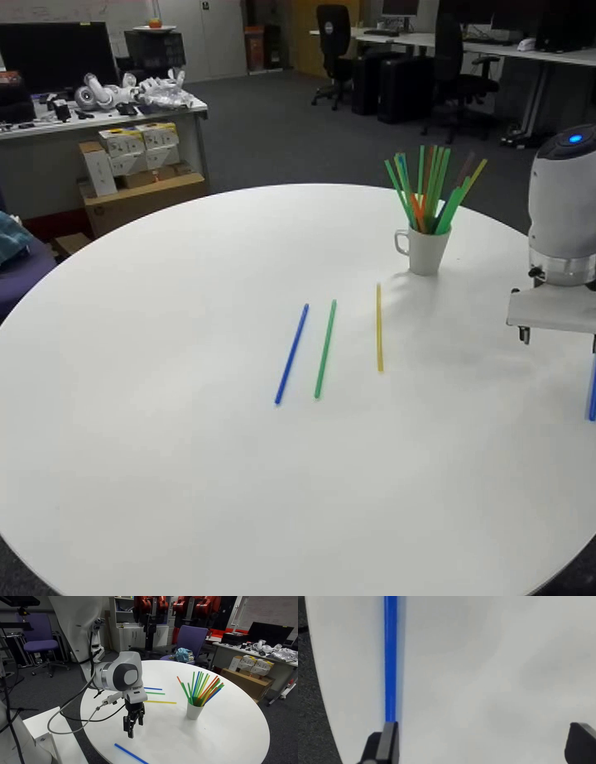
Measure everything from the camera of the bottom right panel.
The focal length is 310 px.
[request] Is the blue straw at (391, 636) less than 10 cm out from the lens?
[reply] No.
[request] Is pixel (327, 614) less than 30 cm out from the lens?
[reply] Yes.
[request] Is pixel (562, 625) less than 9 cm out from the lens?
[reply] No.
[request] Is pixel (329, 729) less than 300 cm out from the lens?
[reply] Yes.
[request] Is pixel (449, 738) less than 33 cm out from the lens?
[reply] Yes.
